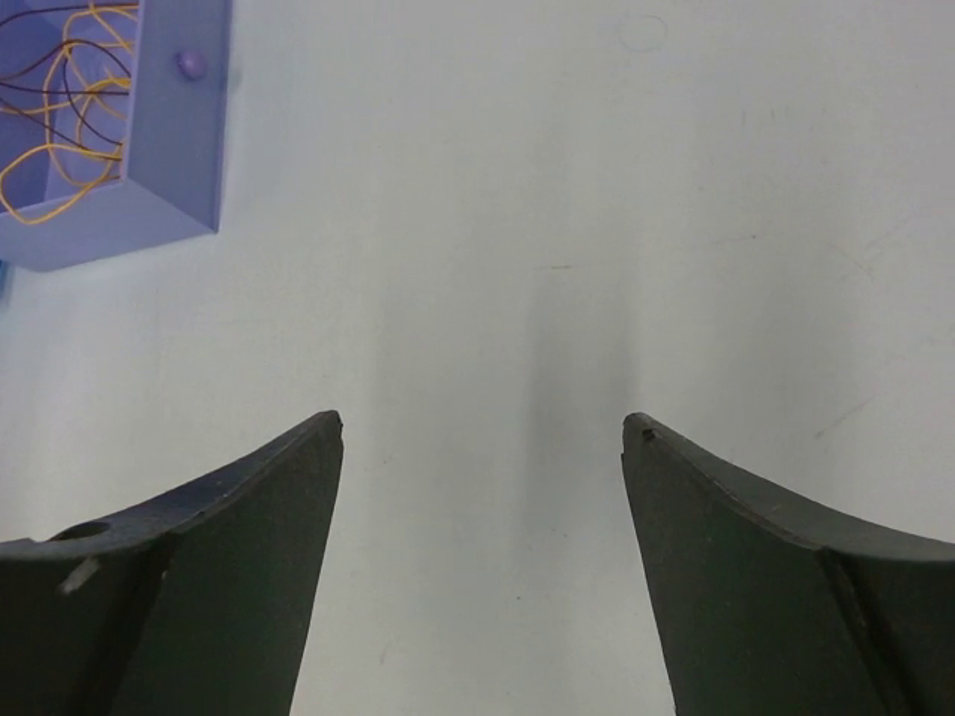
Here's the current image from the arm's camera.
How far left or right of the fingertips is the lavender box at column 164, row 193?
left 19.8 cm
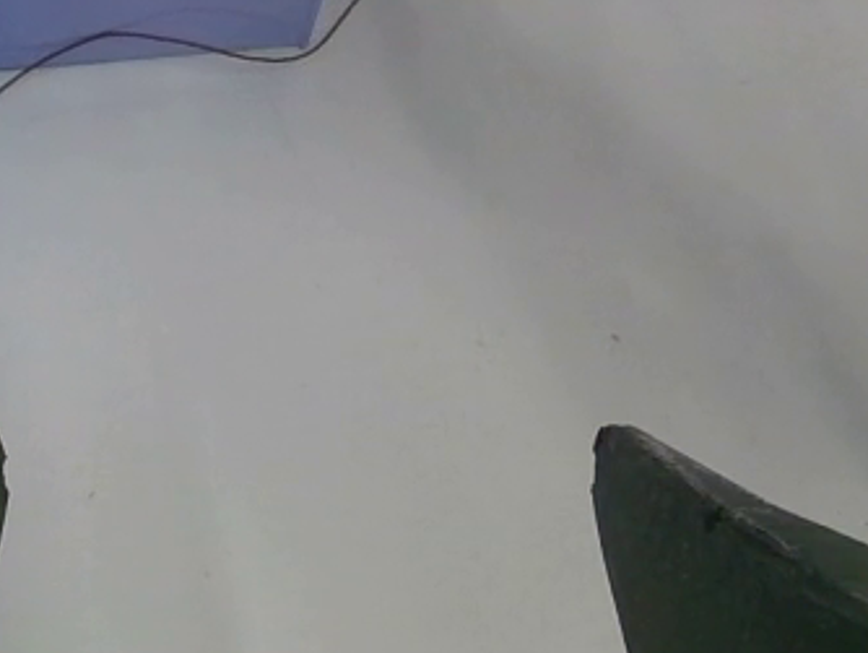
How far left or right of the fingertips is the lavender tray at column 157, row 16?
left 6.8 cm
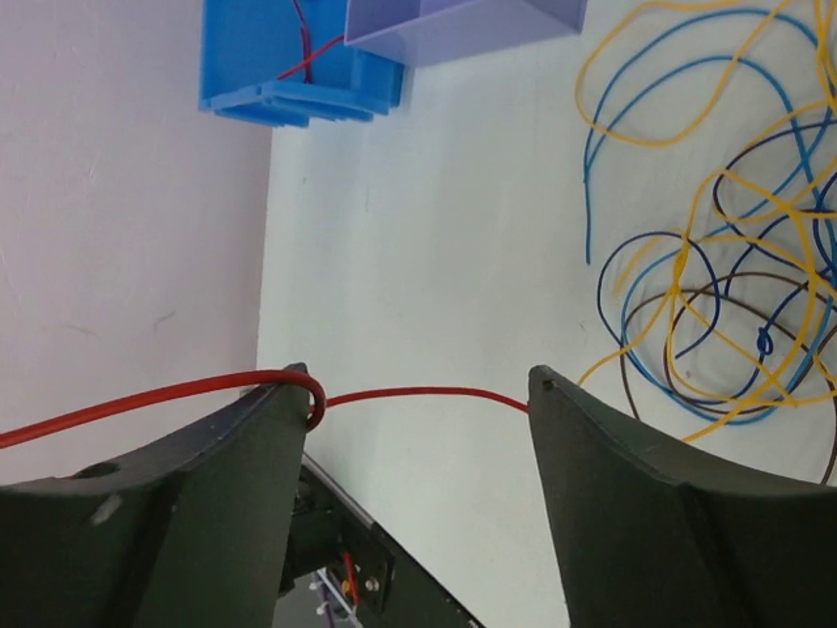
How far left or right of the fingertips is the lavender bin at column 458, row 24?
right 2.3 cm
